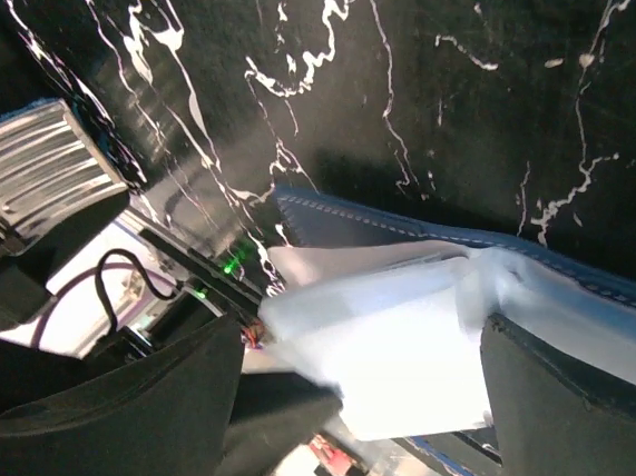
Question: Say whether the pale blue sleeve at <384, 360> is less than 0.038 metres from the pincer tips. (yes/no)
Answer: yes

